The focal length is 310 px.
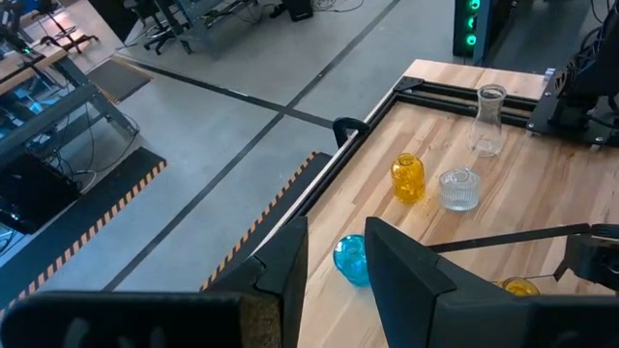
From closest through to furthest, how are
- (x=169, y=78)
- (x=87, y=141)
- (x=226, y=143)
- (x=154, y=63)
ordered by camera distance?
(x=226, y=143), (x=87, y=141), (x=169, y=78), (x=154, y=63)

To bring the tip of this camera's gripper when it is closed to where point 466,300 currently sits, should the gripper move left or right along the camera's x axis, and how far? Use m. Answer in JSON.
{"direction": "right", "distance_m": 0.017}

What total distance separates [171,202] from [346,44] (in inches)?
79.73

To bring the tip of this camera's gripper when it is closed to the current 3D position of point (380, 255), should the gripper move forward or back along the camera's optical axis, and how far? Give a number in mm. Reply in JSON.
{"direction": "back", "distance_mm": 24}

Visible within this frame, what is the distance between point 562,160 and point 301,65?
8.369ft

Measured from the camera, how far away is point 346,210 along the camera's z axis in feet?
2.14

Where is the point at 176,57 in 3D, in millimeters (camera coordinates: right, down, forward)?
(-1636, -1446, 3772)

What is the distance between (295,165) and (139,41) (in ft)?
12.65

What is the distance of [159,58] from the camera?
3922mm

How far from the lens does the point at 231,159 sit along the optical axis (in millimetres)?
2270

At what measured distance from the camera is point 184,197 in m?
2.15

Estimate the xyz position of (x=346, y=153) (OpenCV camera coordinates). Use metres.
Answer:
(0.083, -0.056, 0.741)

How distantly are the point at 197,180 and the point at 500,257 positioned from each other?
204.7cm

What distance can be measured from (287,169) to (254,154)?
339 millimetres

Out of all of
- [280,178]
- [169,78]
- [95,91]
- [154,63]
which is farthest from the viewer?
[154,63]

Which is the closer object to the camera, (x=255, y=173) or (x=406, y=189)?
(x=406, y=189)

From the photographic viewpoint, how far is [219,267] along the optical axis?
1.69 meters

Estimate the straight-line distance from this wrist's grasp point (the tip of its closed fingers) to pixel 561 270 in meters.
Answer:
0.47

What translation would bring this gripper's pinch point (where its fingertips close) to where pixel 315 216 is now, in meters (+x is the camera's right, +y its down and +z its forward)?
(-0.001, 0.064, 0.556)

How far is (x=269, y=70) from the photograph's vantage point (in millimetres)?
2974

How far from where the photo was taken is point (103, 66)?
4256 mm

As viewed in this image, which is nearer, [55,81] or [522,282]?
[522,282]

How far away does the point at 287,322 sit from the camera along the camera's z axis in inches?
2.50

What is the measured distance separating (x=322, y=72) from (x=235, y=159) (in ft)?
3.61

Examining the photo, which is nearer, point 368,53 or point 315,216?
point 315,216

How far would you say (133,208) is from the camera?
7.259 feet

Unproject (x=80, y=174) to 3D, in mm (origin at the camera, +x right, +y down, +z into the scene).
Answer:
(-1953, -20, 2625)
